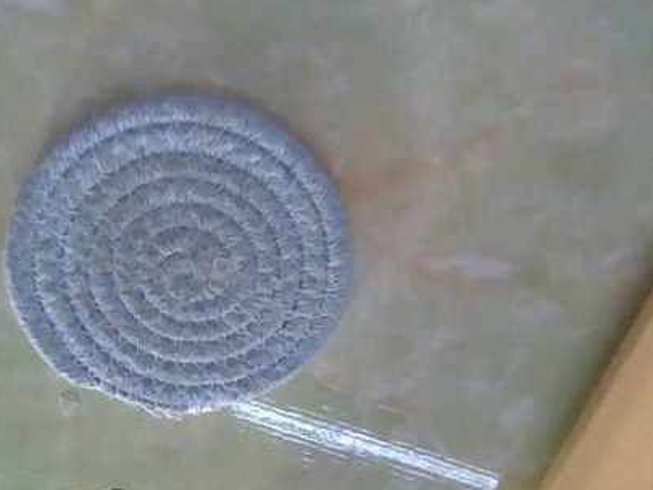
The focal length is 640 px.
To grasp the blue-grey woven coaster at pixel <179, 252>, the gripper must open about 11.0 cm.
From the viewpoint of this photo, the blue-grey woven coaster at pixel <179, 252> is 20.5 cm away.
